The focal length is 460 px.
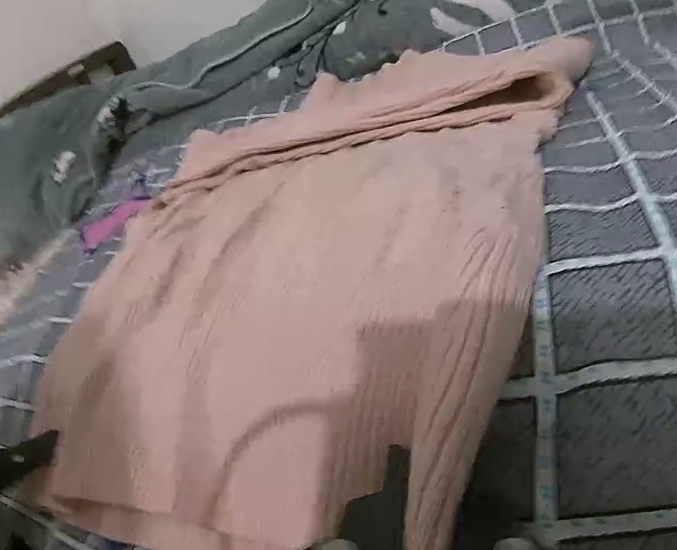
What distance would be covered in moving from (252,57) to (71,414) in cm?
53.5

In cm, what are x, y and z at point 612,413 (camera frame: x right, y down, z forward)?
(6.7, 3.3, 9.6)

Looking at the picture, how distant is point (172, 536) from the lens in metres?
0.152

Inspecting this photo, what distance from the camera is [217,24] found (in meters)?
1.046

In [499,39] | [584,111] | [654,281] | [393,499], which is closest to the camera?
[393,499]

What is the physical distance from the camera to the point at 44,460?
223 mm

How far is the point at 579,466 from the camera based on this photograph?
9.3 cm

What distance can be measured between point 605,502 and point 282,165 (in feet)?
1.006

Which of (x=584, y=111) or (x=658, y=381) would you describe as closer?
(x=658, y=381)

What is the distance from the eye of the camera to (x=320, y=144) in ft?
1.085

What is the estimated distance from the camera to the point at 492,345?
0.105 m

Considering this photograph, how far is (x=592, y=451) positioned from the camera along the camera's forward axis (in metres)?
0.093

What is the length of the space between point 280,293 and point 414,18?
0.437m

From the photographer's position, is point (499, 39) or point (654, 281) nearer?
point (654, 281)

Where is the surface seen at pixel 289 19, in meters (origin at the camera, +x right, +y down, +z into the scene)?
(-0.083, -0.359, 0.581)

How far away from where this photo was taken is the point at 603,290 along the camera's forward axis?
12.0 cm

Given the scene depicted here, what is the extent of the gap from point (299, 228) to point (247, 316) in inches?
2.13

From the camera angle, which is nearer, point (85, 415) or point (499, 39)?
point (85, 415)

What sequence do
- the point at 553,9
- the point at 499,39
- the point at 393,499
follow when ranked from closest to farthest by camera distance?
the point at 393,499
the point at 553,9
the point at 499,39

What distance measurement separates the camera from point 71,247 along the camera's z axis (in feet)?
1.804

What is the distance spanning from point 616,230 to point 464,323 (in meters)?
0.072

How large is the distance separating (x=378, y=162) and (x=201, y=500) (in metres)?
0.194

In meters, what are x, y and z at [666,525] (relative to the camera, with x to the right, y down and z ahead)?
(0.072, 0.055, 0.073)
